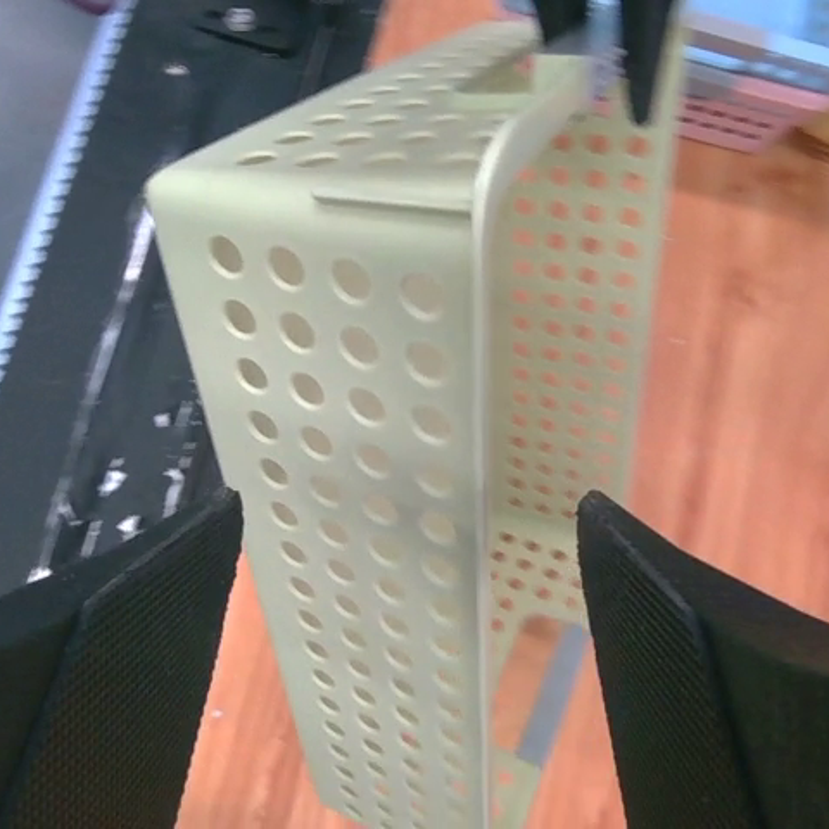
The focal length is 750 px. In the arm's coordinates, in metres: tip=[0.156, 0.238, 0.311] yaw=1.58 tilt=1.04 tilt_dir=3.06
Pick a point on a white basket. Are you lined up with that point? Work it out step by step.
White basket: at (410, 234)
Where the gripper would land, going straight down: (398, 510)
Gap right in the image ≈ -0.002 m
Gap up in the image ≈ 0.050 m
Image right, in the arm's axes = (cos(yaw), sin(yaw)) = (cos(1.58), sin(1.58)) = (-0.009, 1.000)
Image up, in the arm's axes = (-sin(yaw), cos(yaw)) = (-1.000, -0.009)
Move = gap right · image right + gap up · image up = -0.002 · (-0.009, 1.000) + 0.050 · (-1.000, -0.009) = (-0.050, -0.002) m
Target = tip + move = (0.156, 0.238) + (-0.050, -0.002) = (0.106, 0.236) m
Distance to move = √((-0.050)² + (-0.002)²) = 0.050 m
Lined up (within 0.02 m)? 0.050 ≥ 0.02, so no
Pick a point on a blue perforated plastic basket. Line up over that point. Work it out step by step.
Blue perforated plastic basket: at (812, 44)
Where the gripper would land, going straight down: (398, 510)
Gap right in the image ≈ 0.225 m
Gap up in the image ≈ 0.244 m
Image right, in the arm's axes = (cos(yaw), sin(yaw)) = (cos(1.58), sin(1.58)) = (-0.009, 1.000)
Image up, in the arm's axes = (-sin(yaw), cos(yaw)) = (-1.000, -0.009)
Move = gap right · image right + gap up · image up = 0.225 · (-0.009, 1.000) + 0.244 · (-1.000, -0.009) = (-0.246, 0.223) m
Target = tip + move = (0.156, 0.238) + (-0.246, 0.223) = (-0.090, 0.461) m
Distance to move = √((-0.246)² + 0.223²) = 0.332 m
Lined up already (within 0.02 m)? 0.332 ≥ 0.02, so no
